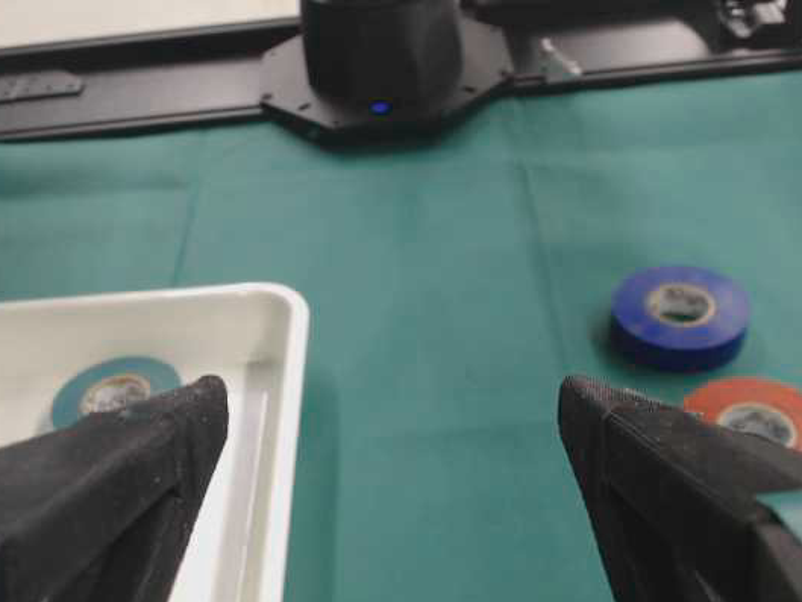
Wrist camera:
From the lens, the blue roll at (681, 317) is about 55.0 centimetres away.
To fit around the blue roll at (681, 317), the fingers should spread 7.5 centimetres.
